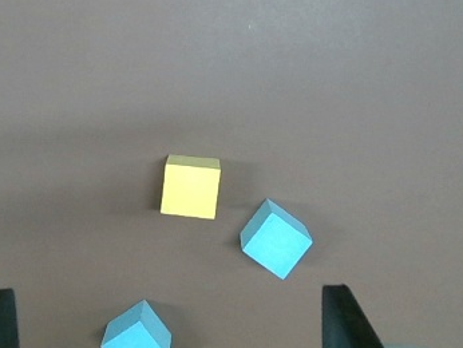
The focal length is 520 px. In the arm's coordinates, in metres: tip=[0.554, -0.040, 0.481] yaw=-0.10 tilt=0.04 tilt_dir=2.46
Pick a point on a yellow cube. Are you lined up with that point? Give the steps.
Yellow cube: at (192, 178)
Where the gripper would land: (206, 115)
Gap right in the image ≈ -0.016 m
Gap up in the image ≈ -0.066 m
Image right, in the arm's axes = (cos(yaw), sin(yaw)) = (cos(-0.10), sin(-0.10)) = (0.995, -0.100)
Image up, in the arm's axes = (-sin(yaw), cos(yaw)) = (0.100, 0.995)
Move = gap right · image right + gap up · image up = -0.016 · (0.995, -0.100) + (-0.066) · (0.100, 0.995) = (-0.023, -0.064) m
New position = tip + move = (0.554, -0.040) + (-0.023, -0.064) = (0.531, -0.104) m
Distance to move = √((-0.023)² + (-0.064)²) = 0.068 m
Lined up (within 0.02 m)? 0.068 ≥ 0.02, so no
